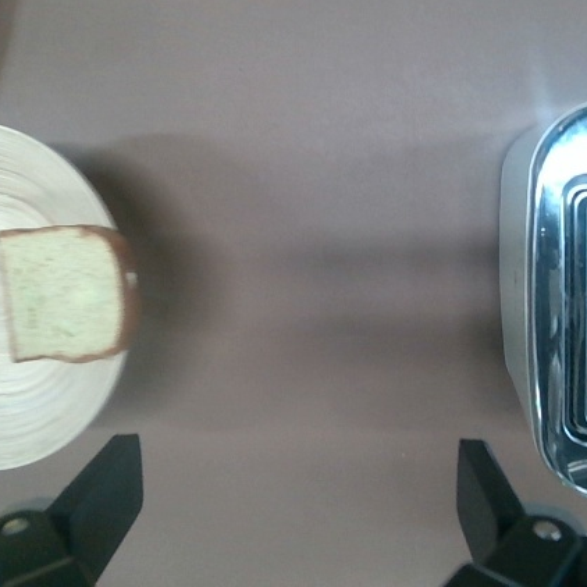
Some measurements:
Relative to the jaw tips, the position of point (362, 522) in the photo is lower.
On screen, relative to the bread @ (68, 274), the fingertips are lower.
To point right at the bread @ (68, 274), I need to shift 209mm to the left and 12mm up.
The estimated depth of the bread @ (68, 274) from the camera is 438mm.
